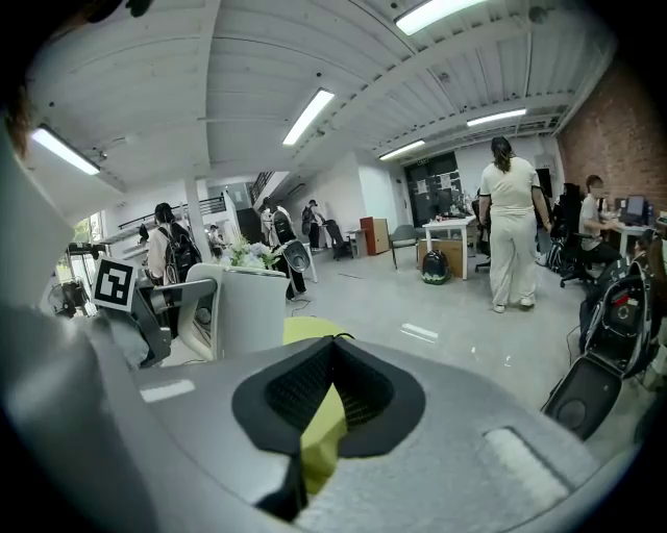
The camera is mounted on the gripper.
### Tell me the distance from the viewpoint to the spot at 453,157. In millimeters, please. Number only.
3247

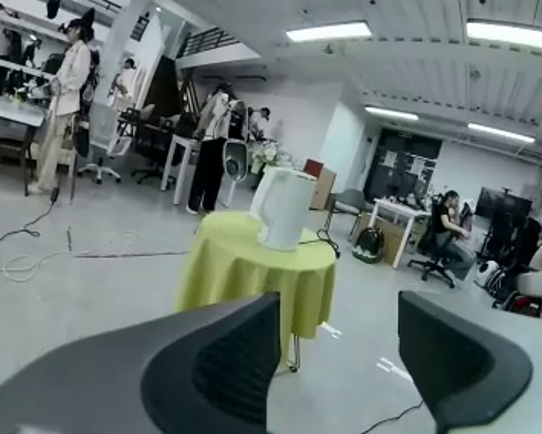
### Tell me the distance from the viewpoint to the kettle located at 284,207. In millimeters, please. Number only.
706

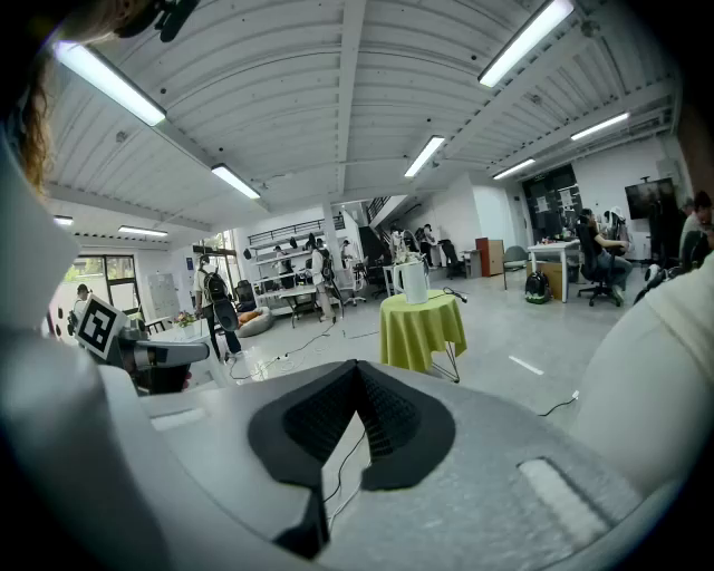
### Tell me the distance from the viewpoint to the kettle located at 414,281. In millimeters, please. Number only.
957

